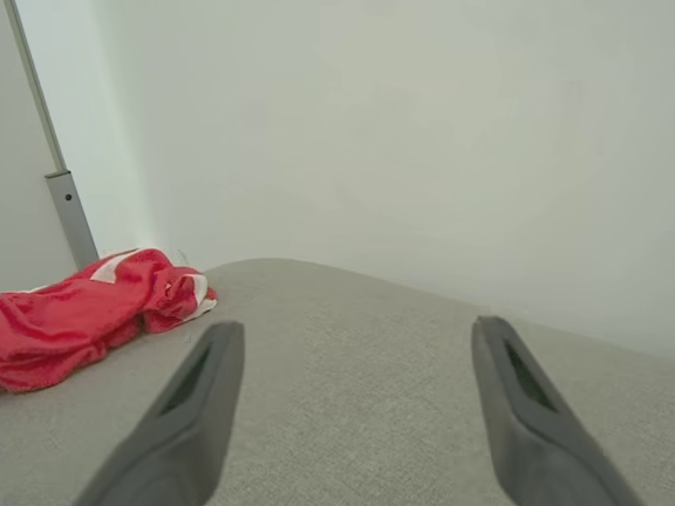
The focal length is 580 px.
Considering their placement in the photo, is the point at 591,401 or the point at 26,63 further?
the point at 26,63

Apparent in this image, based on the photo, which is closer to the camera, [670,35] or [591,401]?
[591,401]

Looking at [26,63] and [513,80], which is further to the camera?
[26,63]

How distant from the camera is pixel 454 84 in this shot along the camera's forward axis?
593 mm

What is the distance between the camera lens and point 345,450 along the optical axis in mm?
294

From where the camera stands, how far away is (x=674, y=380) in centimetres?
32.4

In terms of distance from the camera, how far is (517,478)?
3.19 inches

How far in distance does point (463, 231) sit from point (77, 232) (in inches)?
30.20

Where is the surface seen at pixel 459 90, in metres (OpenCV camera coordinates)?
(0.123, -0.162, 0.588)

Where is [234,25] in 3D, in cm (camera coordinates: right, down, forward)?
(-13.4, -30.0, 81.1)

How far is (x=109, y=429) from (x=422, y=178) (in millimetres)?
430

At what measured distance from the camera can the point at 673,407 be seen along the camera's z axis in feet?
0.976

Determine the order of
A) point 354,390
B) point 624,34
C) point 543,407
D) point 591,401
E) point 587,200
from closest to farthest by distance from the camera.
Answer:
point 543,407 < point 591,401 < point 354,390 < point 624,34 < point 587,200

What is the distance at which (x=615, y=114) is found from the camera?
0.485 m

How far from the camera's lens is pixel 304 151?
30.86 inches

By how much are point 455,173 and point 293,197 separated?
28.0 cm

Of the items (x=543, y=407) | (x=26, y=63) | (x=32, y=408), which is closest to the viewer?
(x=543, y=407)

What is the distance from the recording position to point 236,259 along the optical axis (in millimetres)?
996

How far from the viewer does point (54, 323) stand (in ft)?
1.468

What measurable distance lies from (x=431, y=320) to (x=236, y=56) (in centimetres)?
54.6

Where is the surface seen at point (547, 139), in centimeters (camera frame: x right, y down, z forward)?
(19.5, -10.5, 53.5)

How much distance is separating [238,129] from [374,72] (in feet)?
0.923

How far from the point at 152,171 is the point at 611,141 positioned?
0.833m
